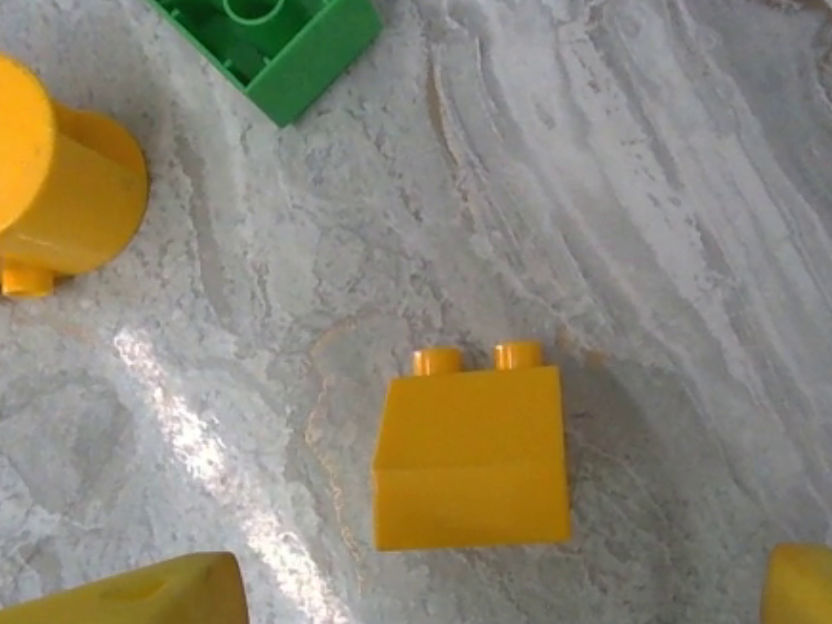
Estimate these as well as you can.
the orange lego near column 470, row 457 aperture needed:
3.1 centimetres.
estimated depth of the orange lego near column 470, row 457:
12.1 centimetres.
